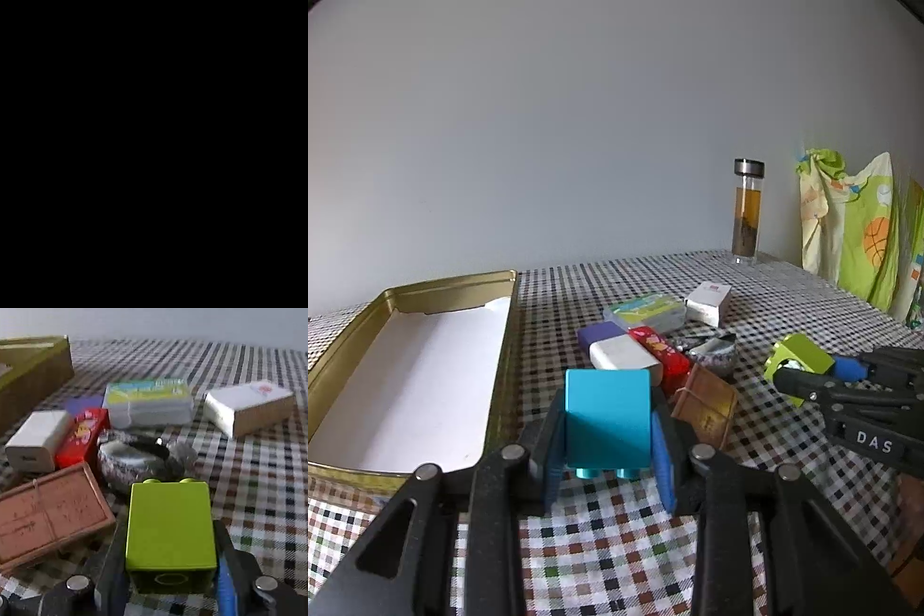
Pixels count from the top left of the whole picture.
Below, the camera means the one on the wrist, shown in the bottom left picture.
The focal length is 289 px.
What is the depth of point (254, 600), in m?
0.07
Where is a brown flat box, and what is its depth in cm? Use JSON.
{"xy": [44, 516], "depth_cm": 14.2}
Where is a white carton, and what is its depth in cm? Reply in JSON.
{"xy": [250, 406], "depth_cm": 22.9}
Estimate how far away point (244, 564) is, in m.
0.09
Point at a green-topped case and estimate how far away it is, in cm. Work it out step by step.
Location: (149, 399)
Edge pixels: (102, 406), (193, 400)
Size in the image = √((193 − 102)² + (406 − 400)²) = 91 px
Real size ≈ 7.7 cm
Distance = focal length × real size ÷ size in the image = 289 × 7.7 ÷ 91 = 24.5 cm
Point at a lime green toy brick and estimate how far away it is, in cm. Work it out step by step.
Location: (169, 530)
Edge pixels: (126, 537), (214, 535)
Size in the image = √((214 − 126)² + (537 − 535)²) = 88 px
Real size ≈ 3.1 cm
Distance = focal length × real size ÷ size in the image = 289 × 3.1 ÷ 88 = 10.2 cm
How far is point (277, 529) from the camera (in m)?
0.16
